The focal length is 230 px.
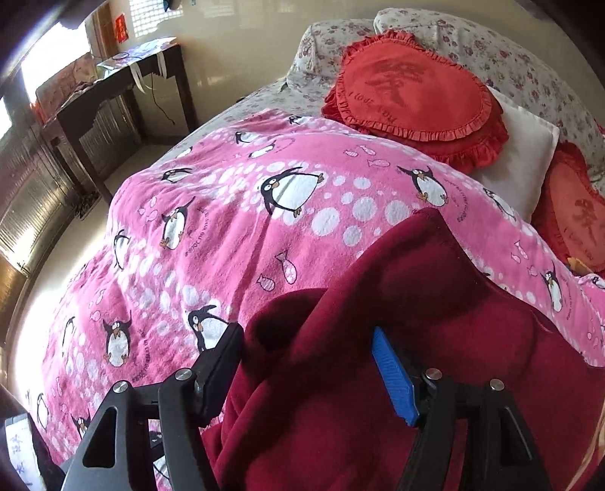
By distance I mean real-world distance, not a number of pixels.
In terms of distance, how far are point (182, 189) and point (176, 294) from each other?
12.5cm

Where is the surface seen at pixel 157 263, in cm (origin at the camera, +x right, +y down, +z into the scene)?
(-13.9, -0.5, 19.1)

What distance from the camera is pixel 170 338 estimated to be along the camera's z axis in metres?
0.173

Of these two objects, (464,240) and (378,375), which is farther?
(464,240)

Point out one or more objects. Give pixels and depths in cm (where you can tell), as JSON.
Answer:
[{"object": "red ruffled heart cushion", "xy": [416, 98], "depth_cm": 32.2}, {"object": "dark wooden desk", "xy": [77, 116]}, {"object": "pink penguin-printed blanket", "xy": [265, 242], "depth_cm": 17.2}, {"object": "white pillow", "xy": [522, 159]}]

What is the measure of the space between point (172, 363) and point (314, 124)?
43.9 cm

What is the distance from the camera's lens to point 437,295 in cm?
11.2

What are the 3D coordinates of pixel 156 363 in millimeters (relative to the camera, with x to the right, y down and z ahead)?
(-131, 84, 165)

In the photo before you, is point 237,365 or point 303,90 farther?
point 303,90

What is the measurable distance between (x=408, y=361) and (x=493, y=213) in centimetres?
20.3

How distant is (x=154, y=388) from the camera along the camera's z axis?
0.066m

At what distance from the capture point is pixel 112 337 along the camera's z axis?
0.167 m

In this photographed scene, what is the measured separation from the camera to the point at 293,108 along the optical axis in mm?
480

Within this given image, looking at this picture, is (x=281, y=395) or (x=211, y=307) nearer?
(x=281, y=395)

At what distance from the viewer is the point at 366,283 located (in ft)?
0.346

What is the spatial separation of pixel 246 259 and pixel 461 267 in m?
0.145

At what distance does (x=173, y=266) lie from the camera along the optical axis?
0.608 feet

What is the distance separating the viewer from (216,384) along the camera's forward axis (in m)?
0.075
